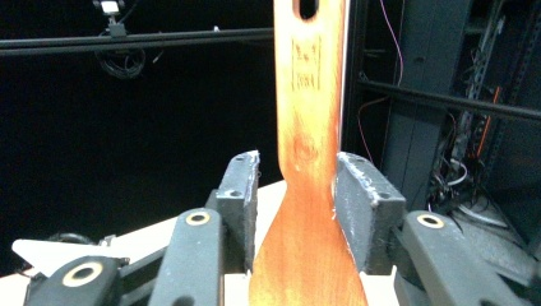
distance between the flat wooden spatula at (x=310, y=191) and pixel (x=271, y=75) (m): 1.170
pixel (x=485, y=131) depth value (m): 1.544
greater camera distance (the flat wooden spatula at (x=310, y=191), pixel (x=489, y=211)): pixel (x=489, y=211)
depth at pixel (x=169, y=73) (m): 0.997
